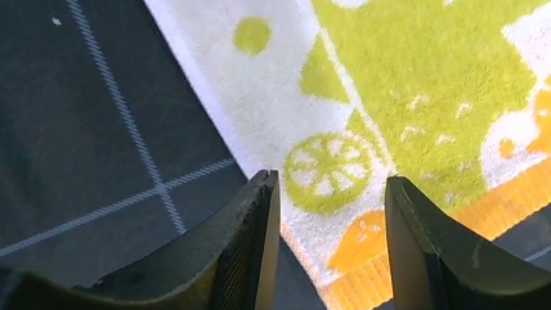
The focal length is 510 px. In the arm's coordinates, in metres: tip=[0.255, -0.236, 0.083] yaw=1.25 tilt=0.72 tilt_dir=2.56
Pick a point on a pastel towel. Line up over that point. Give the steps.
Pastel towel: at (469, 4)
Spot straight below the gripper: (300, 144)
Error right in the image ≈ 0.072 m
Error up in the image ≈ 0.057 m
Image right, in the arm's axes = (cos(yaw), sin(yaw)) = (cos(1.25), sin(1.25)) = (0.315, 0.949)
Image up, in the arm's axes = (-sin(yaw), cos(yaw)) = (-0.949, 0.315)
Move = error right * image right + error up * image up = 0.072 * (0.315, 0.949) + 0.057 * (-0.949, 0.315) = (-0.031, 0.086) m
Target = tip + move = (0.255, -0.236) + (-0.031, 0.086) = (0.224, -0.150) m
Length of the move = sqrt((-0.031)^2 + 0.086^2) = 0.091 m
Already lined up (within 0.02 m)? 0.091 >= 0.02, so no
